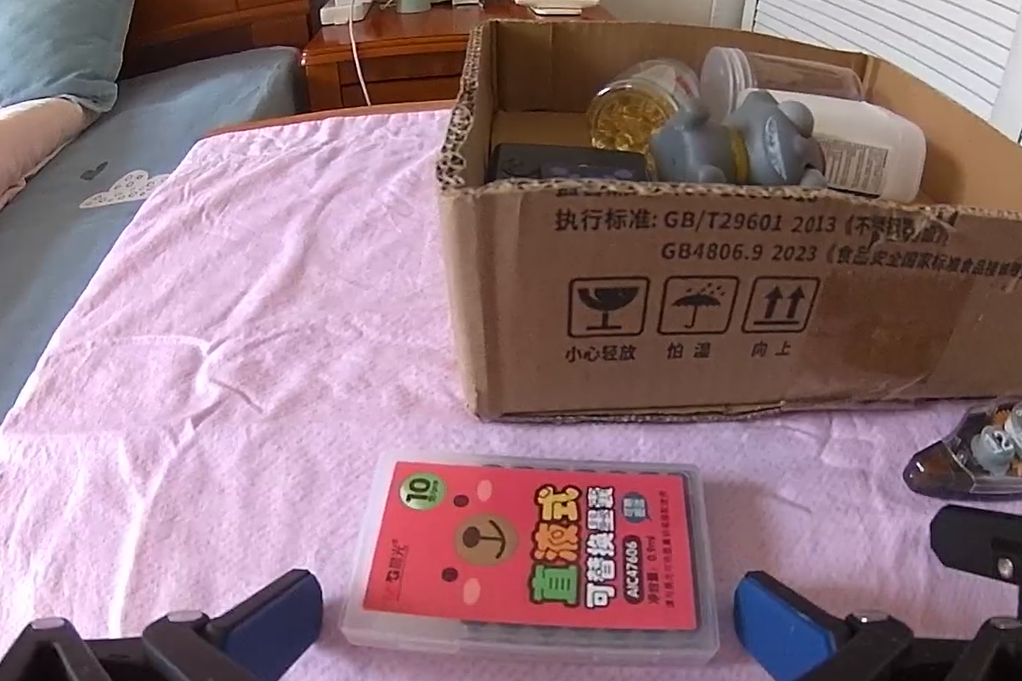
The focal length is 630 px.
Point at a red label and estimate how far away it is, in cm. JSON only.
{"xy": [473, 544], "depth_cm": 15.0}
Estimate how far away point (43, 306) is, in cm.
37.7
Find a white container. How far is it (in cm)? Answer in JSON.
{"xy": [874, 149], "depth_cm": 23.8}
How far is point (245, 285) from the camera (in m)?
0.24
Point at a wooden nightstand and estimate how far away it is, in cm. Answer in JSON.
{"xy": [411, 57], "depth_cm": 75.2}
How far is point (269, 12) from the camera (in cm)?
80.0
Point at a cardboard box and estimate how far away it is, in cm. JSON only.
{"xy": [992, 287], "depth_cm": 15.3}
